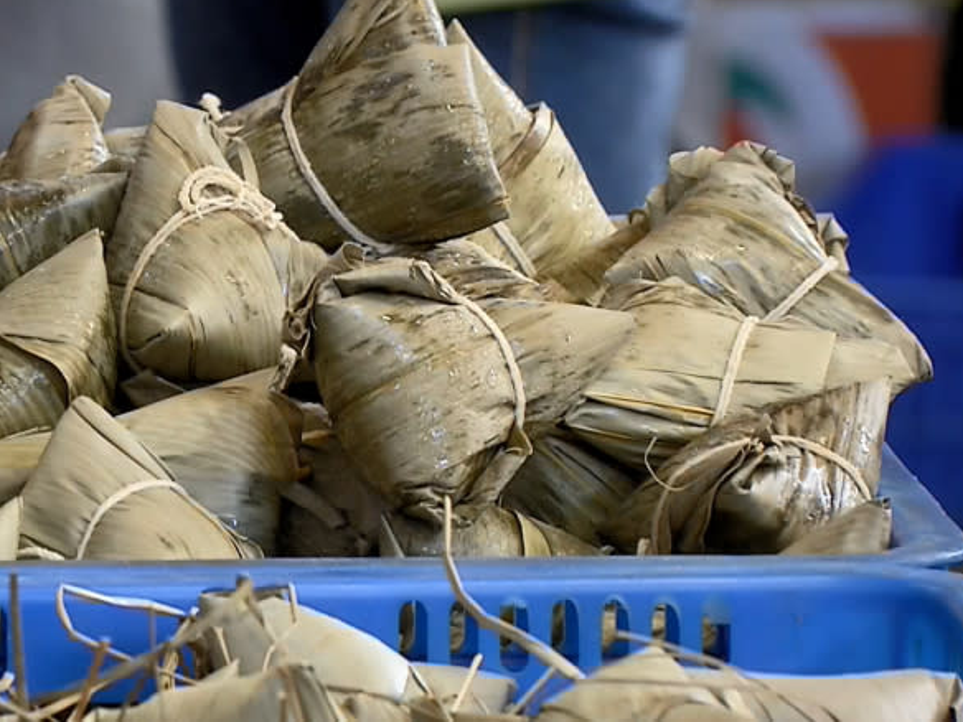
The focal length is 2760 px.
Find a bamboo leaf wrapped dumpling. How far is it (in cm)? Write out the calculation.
Pixel: (706, 371)
Edge pixels: (568, 414), (891, 345)
Size in pixels = sqrt((891 - 568)**2 + (414 - 345)**2) = 330 px
Physical size ~ 9.7 cm
Distance from the camera = focal length * physical size / size in pixels = 2760 * 9.7 / 330 = 81.1 cm
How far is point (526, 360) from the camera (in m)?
0.796
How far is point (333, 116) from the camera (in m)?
0.887
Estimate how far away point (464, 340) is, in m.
0.787
